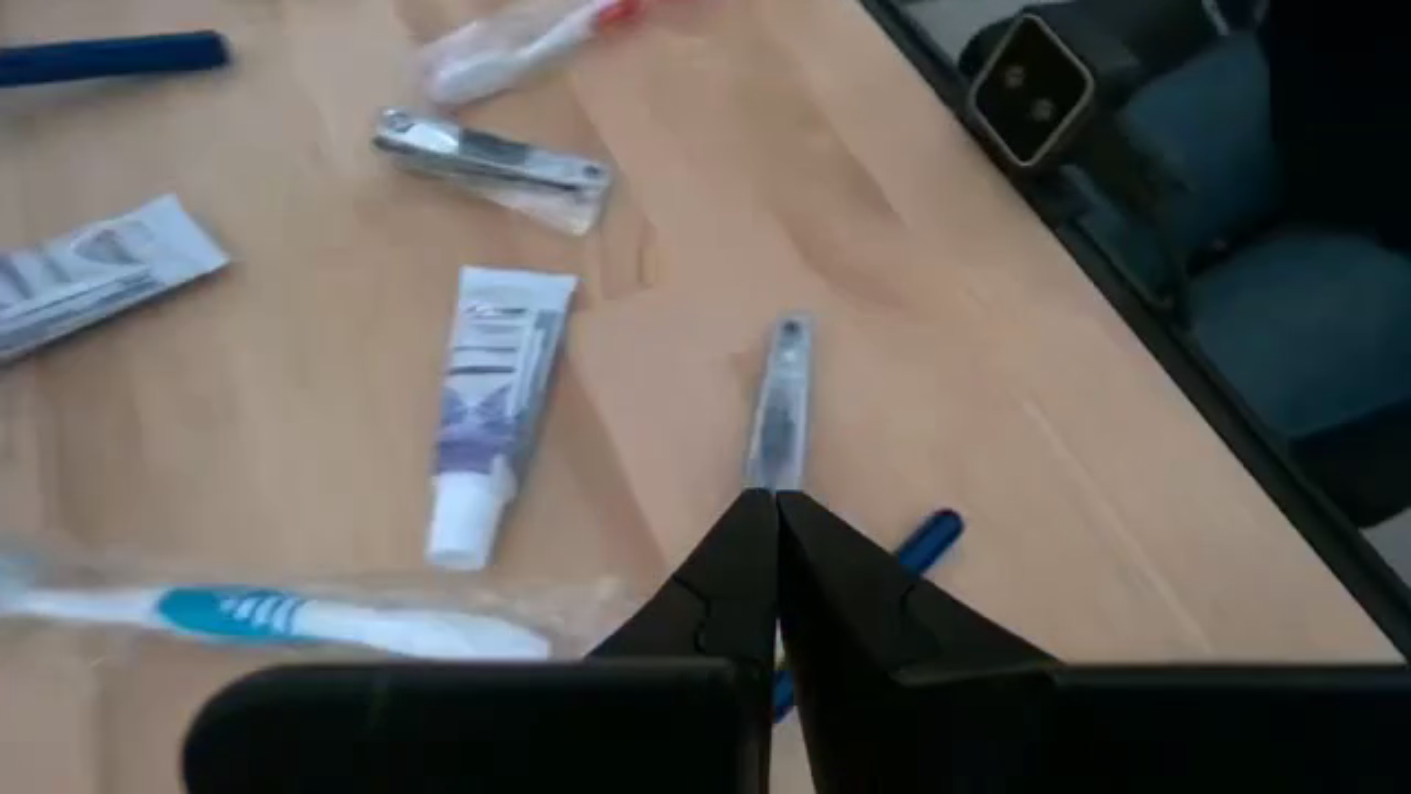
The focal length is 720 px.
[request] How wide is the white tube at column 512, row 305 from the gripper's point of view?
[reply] It measures about 26 millimetres.
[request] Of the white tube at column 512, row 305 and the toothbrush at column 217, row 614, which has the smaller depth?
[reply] The toothbrush is closer.
